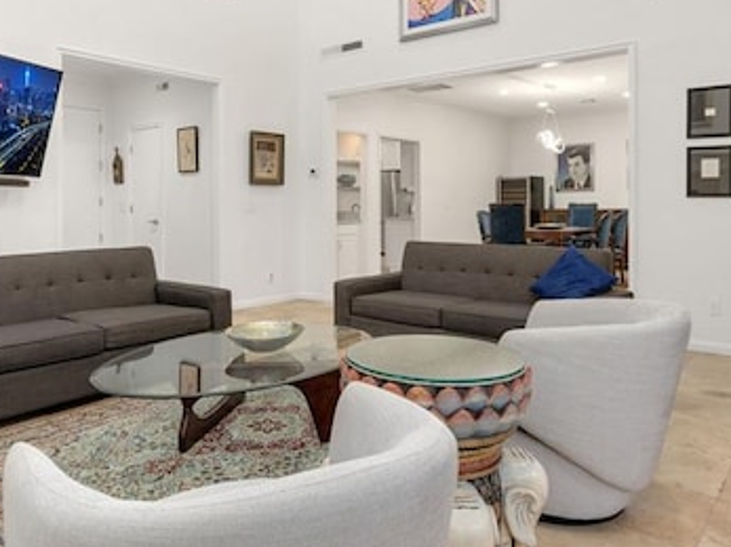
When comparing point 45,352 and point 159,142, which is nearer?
point 45,352

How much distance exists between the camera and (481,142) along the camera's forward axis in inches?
422

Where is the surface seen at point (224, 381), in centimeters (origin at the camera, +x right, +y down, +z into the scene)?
(-55, 41, 239)

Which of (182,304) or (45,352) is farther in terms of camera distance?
(182,304)

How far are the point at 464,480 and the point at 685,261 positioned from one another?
3780 mm

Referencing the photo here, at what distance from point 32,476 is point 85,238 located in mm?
7115

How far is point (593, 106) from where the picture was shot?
10.1m

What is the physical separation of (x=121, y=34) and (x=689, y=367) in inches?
206

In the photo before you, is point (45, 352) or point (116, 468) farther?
point (45, 352)

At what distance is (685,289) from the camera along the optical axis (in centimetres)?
475

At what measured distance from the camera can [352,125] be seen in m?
7.93

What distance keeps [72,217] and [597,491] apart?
6.72 metres

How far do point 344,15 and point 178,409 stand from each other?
16.0 feet

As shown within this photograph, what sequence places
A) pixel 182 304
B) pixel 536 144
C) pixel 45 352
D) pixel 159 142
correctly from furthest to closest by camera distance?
pixel 536 144
pixel 159 142
pixel 182 304
pixel 45 352

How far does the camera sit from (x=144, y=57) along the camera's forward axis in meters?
5.44

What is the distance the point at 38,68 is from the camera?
439 cm

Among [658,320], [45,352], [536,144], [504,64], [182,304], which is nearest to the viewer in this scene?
[658,320]

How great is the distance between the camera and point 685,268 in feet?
15.5

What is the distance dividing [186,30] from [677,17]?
4.31 metres

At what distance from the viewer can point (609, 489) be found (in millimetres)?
2139

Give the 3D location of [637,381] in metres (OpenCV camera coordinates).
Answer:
(0.85, 0.33, 2.01)

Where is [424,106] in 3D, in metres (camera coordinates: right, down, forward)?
(0.89, -2.59, 9.20)

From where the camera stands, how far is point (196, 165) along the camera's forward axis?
6.61 m
